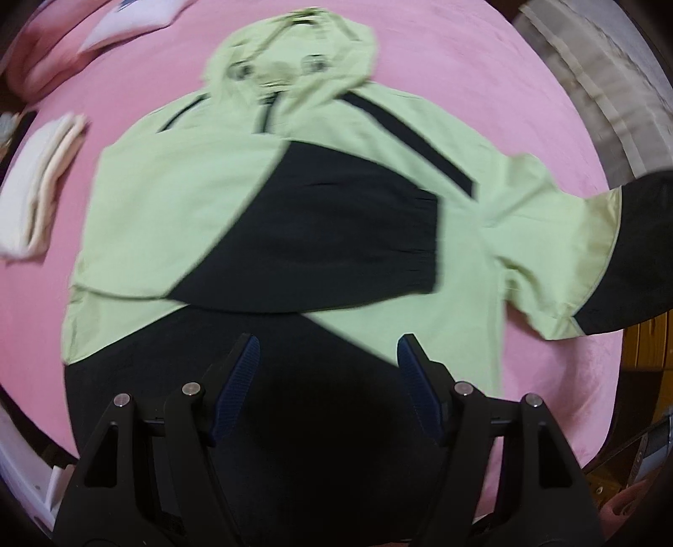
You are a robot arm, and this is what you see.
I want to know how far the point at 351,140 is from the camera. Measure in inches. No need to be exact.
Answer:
roughly 11 inches
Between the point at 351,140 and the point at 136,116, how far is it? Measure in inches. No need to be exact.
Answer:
roughly 15 inches
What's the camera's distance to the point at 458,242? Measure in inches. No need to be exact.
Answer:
roughly 10 inches
